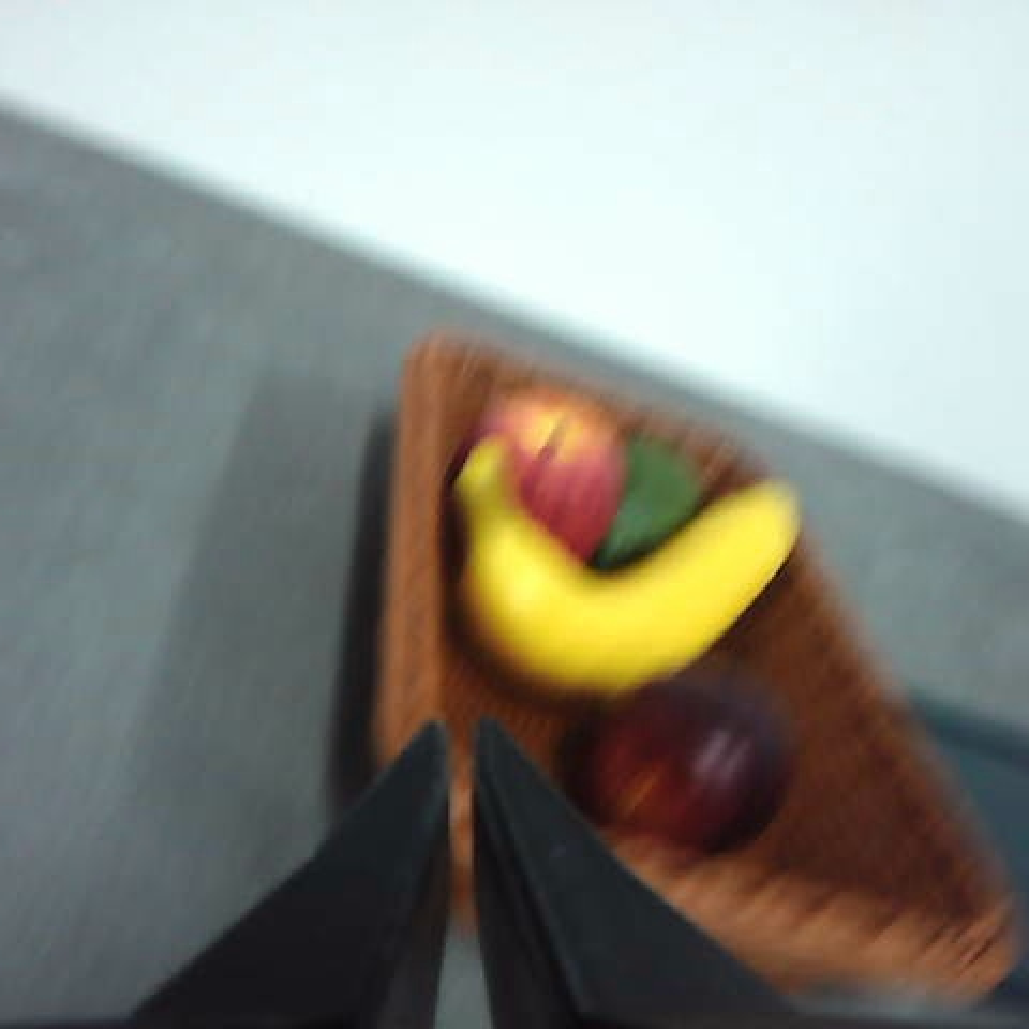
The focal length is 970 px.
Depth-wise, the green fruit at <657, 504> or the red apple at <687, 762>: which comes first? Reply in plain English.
The red apple, I think.
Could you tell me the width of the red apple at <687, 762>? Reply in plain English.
6.1 cm or so.
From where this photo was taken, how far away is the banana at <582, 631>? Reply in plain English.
I'd estimate 33.4 cm.
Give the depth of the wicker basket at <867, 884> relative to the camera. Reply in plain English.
Close to 31.6 cm.
